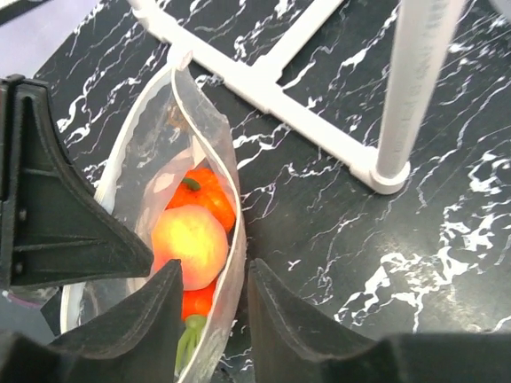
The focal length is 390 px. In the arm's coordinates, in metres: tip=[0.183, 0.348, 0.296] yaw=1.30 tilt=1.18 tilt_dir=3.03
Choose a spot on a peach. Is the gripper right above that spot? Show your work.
Peach: pixel (188, 238)
Going straight down, the gripper lands at: (307, 303)
Offset right in the picture: about -0.078 m
Offset up in the picture: about 0.048 m
Picture right, in the arm's axes = (cos(yaw), sin(yaw)) = (cos(1.30), sin(1.30)) = (0.267, 0.964)
Picture up, in the arm's axes = (-sin(yaw), cos(yaw)) = (-0.964, 0.267)
Move = offset right * picture right + offset up * picture up = -0.078 * (0.267, 0.964) + 0.048 * (-0.964, 0.267) = (-0.067, -0.062) m
New position = tip + move = (0.183, 0.348) + (-0.067, -0.062) = (0.116, 0.286) m
Length of the move = sqrt((-0.067)^2 + (-0.062)^2) = 0.091 m
Lined up (within 0.02 m)? 0.091 >= 0.02, so no
